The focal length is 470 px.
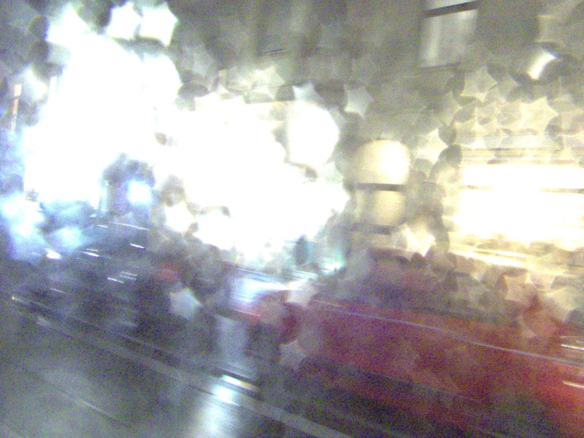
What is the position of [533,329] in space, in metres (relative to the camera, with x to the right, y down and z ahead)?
(1.81, 0.80, 3.44)

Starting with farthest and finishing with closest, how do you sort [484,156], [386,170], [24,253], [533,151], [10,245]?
1. [10,245]
2. [24,253]
3. [386,170]
4. [484,156]
5. [533,151]

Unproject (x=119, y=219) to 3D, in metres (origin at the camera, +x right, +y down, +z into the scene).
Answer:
(-6.56, 0.02, 18.15)

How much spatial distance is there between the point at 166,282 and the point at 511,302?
14.2 ft

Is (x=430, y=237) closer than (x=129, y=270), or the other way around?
(x=129, y=270)

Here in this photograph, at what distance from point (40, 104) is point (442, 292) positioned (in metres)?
24.3

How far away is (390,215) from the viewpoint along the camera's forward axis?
44.4ft

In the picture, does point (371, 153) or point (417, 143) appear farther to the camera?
point (371, 153)

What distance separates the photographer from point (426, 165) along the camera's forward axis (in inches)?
412

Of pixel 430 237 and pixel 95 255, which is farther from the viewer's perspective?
pixel 430 237

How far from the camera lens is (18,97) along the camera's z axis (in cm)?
2621

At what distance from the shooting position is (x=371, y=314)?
161 inches

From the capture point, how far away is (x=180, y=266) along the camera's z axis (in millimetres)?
6321

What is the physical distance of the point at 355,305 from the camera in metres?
4.23

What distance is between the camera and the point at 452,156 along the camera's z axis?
10092 millimetres

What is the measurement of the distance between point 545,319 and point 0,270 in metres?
10.8

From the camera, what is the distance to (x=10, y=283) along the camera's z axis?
9.33m

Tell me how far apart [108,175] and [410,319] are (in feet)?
53.6

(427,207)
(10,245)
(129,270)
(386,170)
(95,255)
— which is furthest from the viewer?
(10,245)

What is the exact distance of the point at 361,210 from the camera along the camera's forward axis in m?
12.1

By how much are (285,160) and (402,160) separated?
3265 mm

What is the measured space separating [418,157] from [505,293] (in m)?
7.36

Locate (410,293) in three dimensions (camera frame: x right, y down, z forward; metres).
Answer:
(1.01, 0.61, 3.95)
